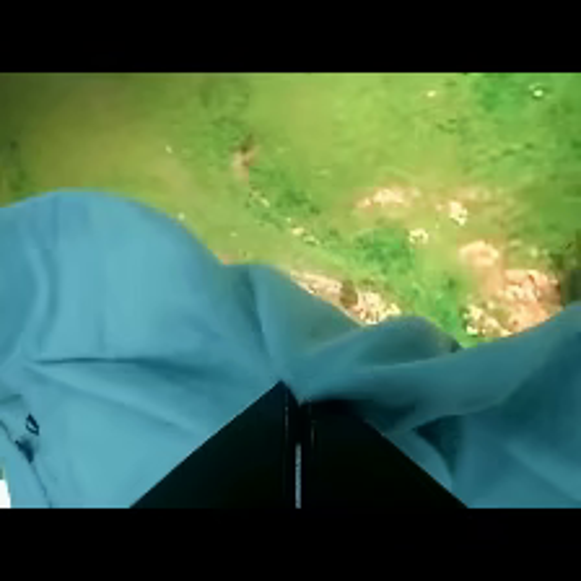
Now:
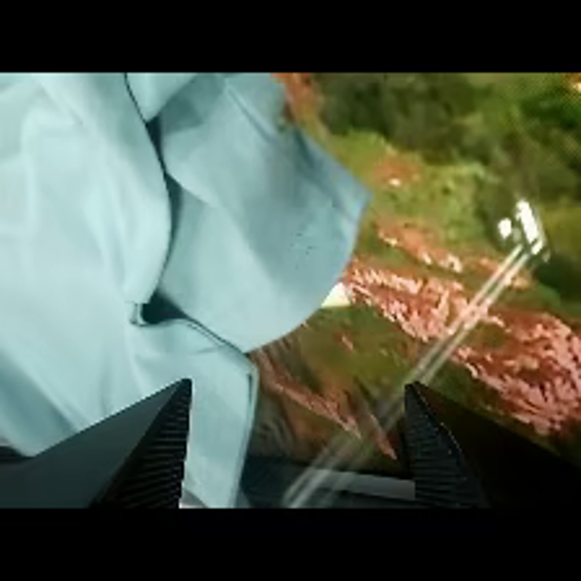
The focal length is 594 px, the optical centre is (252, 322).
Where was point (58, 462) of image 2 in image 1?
on the gripper
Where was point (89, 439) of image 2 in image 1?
on the gripper
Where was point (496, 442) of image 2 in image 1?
on the gripper
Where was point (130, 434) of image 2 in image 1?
on the gripper
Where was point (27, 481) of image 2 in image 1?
on the gripper
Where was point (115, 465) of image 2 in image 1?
on the gripper
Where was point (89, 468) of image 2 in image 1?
on the gripper
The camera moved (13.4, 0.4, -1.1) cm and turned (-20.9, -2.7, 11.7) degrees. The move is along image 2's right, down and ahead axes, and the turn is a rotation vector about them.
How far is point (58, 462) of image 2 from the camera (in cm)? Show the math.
Same point in image 1: it moves with the camera, so can't triangulate
Depth ≈ 12.0 cm
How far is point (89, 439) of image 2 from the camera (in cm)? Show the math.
Same point in image 1: it moves with the camera, so can't triangulate
Depth ≈ 13.3 cm
